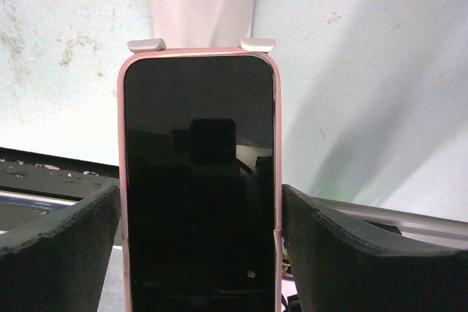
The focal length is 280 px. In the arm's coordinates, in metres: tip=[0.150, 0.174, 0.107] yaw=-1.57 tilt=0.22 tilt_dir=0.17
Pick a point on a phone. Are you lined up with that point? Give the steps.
Phone: pixel (199, 95)
Spot straight below the gripper: (197, 189)
Error right in the picture ~ 0.001 m
Error up in the picture ~ 0.049 m
Picture right, in the arm's axes = (cos(yaw), sin(yaw)) = (cos(-1.57), sin(-1.57)) = (0.001, -1.000)
Picture up, in the arm's axes = (-sin(yaw), cos(yaw)) = (1.000, 0.001)
Move = error right * picture right + error up * picture up = 0.001 * (0.001, -1.000) + 0.049 * (1.000, 0.001) = (0.049, -0.001) m
New position = tip + move = (0.150, 0.174) + (0.049, -0.001) = (0.199, 0.173) m
Length of the move = sqrt(0.049**2 + (-0.001)**2) = 0.049 m
Lined up (within 0.02 m)? 0.049 >= 0.02, so no
